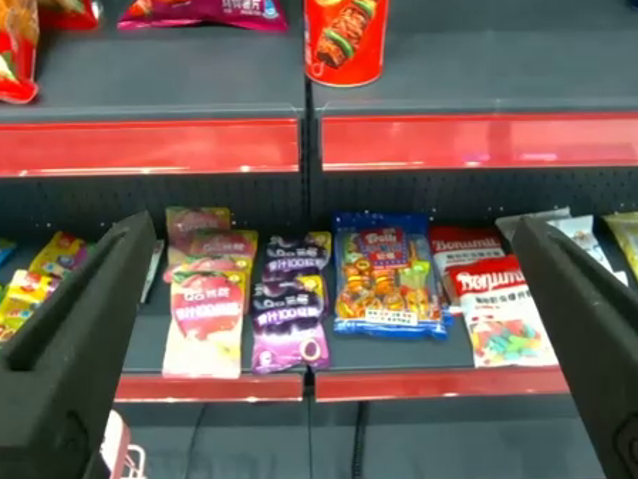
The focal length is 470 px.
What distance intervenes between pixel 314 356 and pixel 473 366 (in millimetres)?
223

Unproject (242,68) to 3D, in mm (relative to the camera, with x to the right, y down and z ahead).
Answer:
(-64, -144, 392)

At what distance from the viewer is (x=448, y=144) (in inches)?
13.71

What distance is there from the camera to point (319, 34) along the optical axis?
356mm

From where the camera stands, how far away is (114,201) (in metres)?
0.78

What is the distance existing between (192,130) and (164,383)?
0.42 m

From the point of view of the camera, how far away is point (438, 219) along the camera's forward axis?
83.9cm

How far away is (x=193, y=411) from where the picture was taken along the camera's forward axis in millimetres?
977

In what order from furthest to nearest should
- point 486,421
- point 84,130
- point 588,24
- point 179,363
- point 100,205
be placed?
point 486,421
point 100,205
point 179,363
point 588,24
point 84,130

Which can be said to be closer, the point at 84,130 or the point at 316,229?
the point at 84,130

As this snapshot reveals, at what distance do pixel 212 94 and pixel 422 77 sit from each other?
16.7cm

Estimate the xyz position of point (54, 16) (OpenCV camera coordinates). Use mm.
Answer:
(-265, -224, 458)

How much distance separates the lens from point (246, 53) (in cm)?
41.7

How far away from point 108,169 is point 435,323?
19.10 inches

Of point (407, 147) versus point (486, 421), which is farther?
point (486, 421)

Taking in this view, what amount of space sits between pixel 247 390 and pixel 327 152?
408mm

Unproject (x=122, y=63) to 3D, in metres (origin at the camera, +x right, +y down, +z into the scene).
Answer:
(-0.172, -0.156, 0.404)

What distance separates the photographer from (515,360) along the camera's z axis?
0.64 metres

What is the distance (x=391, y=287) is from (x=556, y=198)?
0.36m

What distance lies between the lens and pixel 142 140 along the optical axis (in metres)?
0.34

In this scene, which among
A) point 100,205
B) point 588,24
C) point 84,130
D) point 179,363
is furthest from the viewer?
point 100,205

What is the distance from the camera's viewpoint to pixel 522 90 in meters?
0.35
